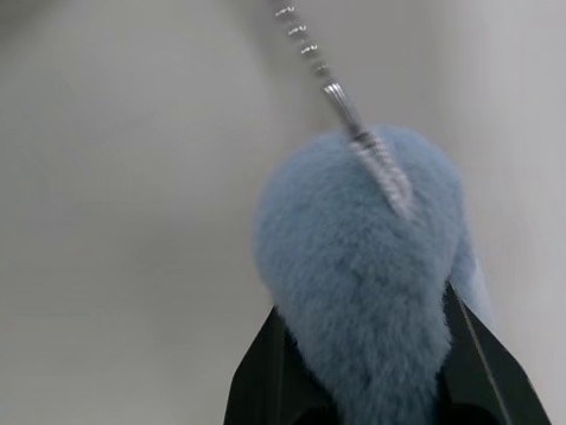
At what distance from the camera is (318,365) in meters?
0.06

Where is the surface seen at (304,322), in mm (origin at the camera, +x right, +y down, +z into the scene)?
(3, 15, 65)

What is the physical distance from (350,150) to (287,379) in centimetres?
3.6

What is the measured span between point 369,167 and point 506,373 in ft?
0.12

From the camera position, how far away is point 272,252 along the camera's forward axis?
72mm

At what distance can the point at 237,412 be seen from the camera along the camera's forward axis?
2.36 inches

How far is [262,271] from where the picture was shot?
7.4cm

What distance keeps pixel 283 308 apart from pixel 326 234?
1.3 cm

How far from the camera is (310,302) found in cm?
6.5

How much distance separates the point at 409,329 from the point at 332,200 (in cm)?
2.1

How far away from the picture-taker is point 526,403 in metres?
0.06

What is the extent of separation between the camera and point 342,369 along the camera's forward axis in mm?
62

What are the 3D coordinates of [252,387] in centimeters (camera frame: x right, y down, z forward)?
(-0.4, 2.3, 6.2)

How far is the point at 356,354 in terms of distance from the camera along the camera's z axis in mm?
61

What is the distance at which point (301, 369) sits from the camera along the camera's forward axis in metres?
0.06

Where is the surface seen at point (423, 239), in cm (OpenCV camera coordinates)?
(2.0, 0.4, 6.7)
